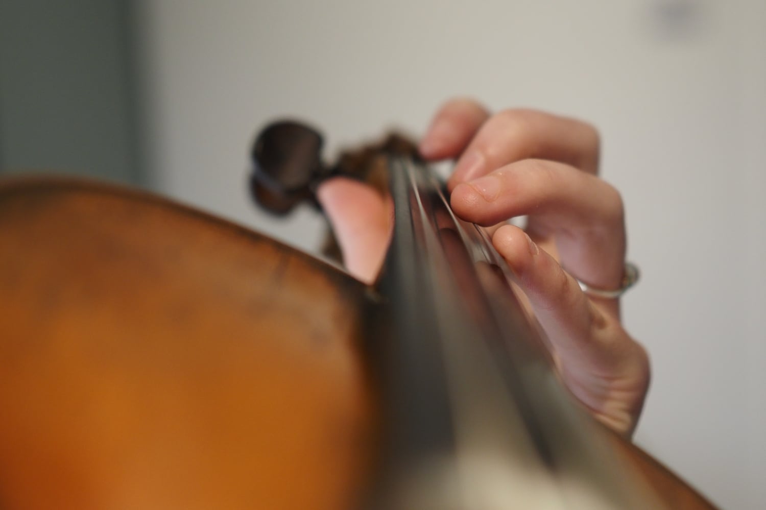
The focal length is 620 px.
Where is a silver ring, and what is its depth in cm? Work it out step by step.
Position in the image: (616, 292)
Opposite edges: (586, 293), (640, 274)
Apparent size = √((640 - 586)² + (293 - 274)²) = 57 px
Actual size ≈ 1.9 cm
Distance = focal length · actual size / apparent size = 620 · 1.9 / 57 = 20.7 cm
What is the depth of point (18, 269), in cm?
10.7
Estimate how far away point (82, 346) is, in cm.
10.7
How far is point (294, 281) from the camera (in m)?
0.109
